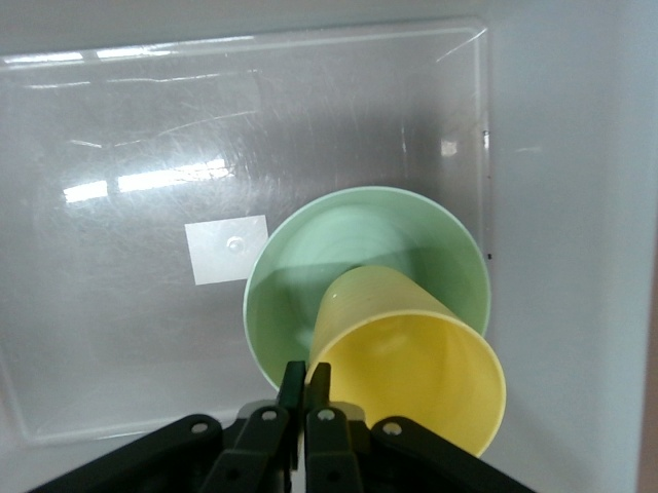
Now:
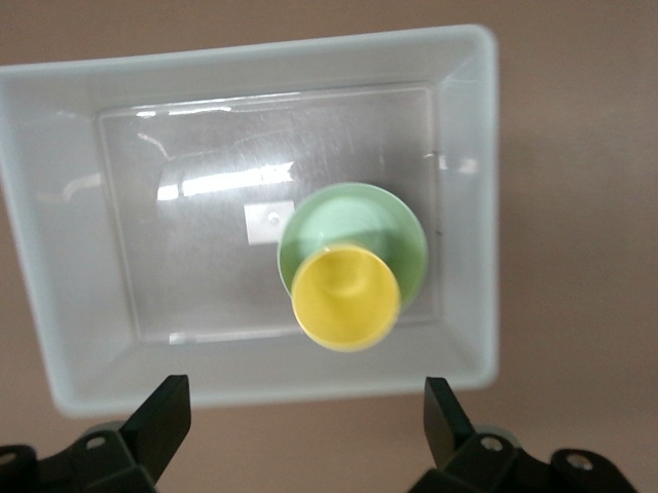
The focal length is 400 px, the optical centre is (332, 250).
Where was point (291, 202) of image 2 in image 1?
[262, 217]
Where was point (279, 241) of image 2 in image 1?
[246, 279]
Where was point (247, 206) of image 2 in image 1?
[190, 226]
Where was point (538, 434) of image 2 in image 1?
out of view
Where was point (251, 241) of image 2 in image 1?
[199, 280]
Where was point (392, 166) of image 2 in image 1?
[420, 156]
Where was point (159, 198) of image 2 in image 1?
[40, 216]
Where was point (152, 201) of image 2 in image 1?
[28, 221]
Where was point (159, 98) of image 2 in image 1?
[17, 39]
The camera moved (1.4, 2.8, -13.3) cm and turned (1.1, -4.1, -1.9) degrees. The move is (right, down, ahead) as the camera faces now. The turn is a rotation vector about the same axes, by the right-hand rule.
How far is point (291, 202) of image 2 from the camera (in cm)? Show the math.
In image 1: (262, 217)
Lens distortion: small
Without the rotation = (262, 217) rotated by (-1.1, 4.1, 1.9) degrees = (292, 223)
Disparity in y = 223 - 202 = 21 px
Pixels from centre = 223 - 250 = -27 px
Depth = (focal length * move down - pixels from centre * move ahead) / disparity = (400 * 2.8 - (-27) * (-13.3)) / 21 = (1120 - 359.1) / 21 = 760.9 / 21 = 36.2 cm
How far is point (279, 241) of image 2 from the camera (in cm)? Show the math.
In image 1: (246, 279)
Lens distortion: small
Without the rotation = (246, 279) rotated by (-1.1, 4.1, 1.9) degrees = (274, 284)
Disparity in y = 284 - 241 = 43 px
Pixels from centre = 284 - 250 = 34 px
Depth = (focal length * move down - pixels from centre * move ahead) / disparity = (400 * 2.8 - 34 * (-13.3)) / 43 = (1120 - (-452.2)) / 43 = 1572.2 / 43 = 36.6 cm
